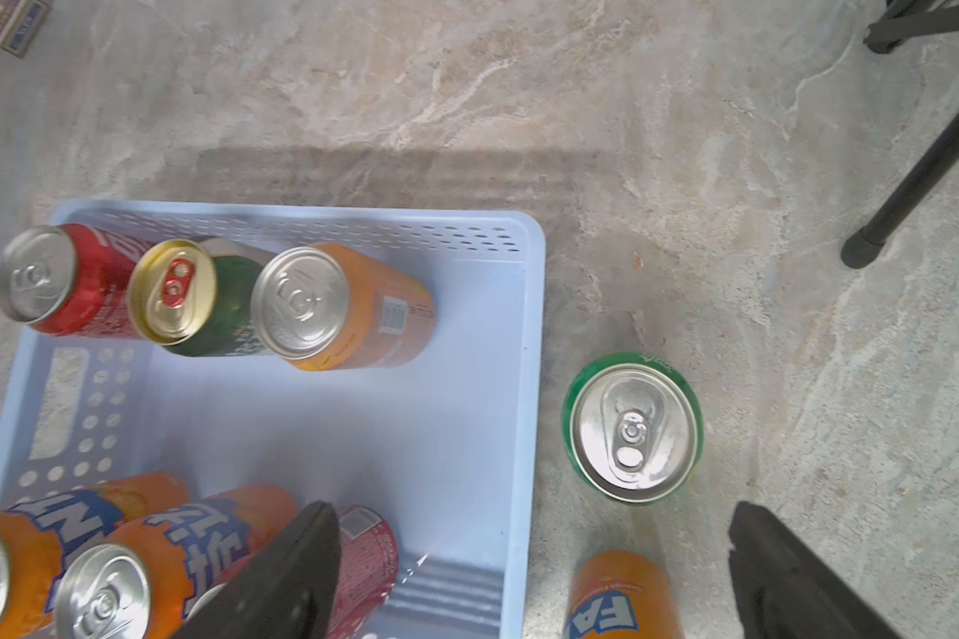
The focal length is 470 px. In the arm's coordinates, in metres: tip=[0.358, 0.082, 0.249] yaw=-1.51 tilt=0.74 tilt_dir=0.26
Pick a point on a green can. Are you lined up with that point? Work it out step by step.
Green can: at (631, 407)
Spot straight below the gripper: (585, 450)
Error right in the image ≈ 0.021 m
Error up in the image ≈ 0.018 m
Image right, in the arm's axes = (cos(yaw), sin(yaw)) = (cos(-1.51), sin(-1.51)) = (0.061, -0.998)
Image up, in the arm's axes = (-sin(yaw), cos(yaw)) = (0.998, 0.061)
Move = error right × image right + error up × image up = 0.021 × (0.061, -0.998) + 0.018 × (0.998, 0.061) = (0.019, -0.020) m
New position = tip + move = (0.358, 0.082) + (0.019, -0.020) = (0.377, 0.062) m
Length of the move = √(0.019² + (-0.020)²) = 0.028 m
Lined up (within 0.02 m)? 0.028 ≥ 0.02, so no
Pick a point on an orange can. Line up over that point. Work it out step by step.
Orange can: at (621, 609)
Spot straight below the gripper: (585, 450)
Error right in the image ≈ 0.013 m
Error up in the image ≈ -0.073 m
Image right, in the arm's axes = (cos(yaw), sin(yaw)) = (cos(-1.51), sin(-1.51)) = (0.061, -0.998)
Image up, in the arm's axes = (-sin(yaw), cos(yaw)) = (0.998, 0.061)
Move = error right × image right + error up × image up = 0.013 × (0.061, -0.998) + (-0.073) × (0.998, 0.061) = (-0.072, -0.017) m
New position = tip + move = (0.358, 0.082) + (-0.072, -0.017) = (0.286, 0.065) m
Length of the move = √((-0.072)² + (-0.017)²) = 0.074 m
Lined up already (within 0.02 m)? 0.074 ≥ 0.02, so no
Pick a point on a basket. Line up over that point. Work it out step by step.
Basket: at (415, 439)
Spot straight below the gripper: (585, 450)
Error right in the image ≈ -0.129 m
Error up in the image ≈ -0.007 m (measured parallel to the ground, though from here the point appears above the landing spot)
Image right, in the arm's axes = (cos(yaw), sin(yaw)) = (cos(-1.51), sin(-1.51)) = (0.061, -0.998)
Image up, in the arm's axes = (-sin(yaw), cos(yaw)) = (0.998, 0.061)
Move = error right × image right + error up × image up = -0.129 × (0.061, -0.998) + (-0.007) × (0.998, 0.061) = (-0.015, 0.128) m
New position = tip + move = (0.358, 0.082) + (-0.015, 0.128) = (0.343, 0.210) m
Length of the move = √((-0.015)² + 0.128²) = 0.129 m
Lined up already (within 0.02 m)? 0.129 ≥ 0.02, so no
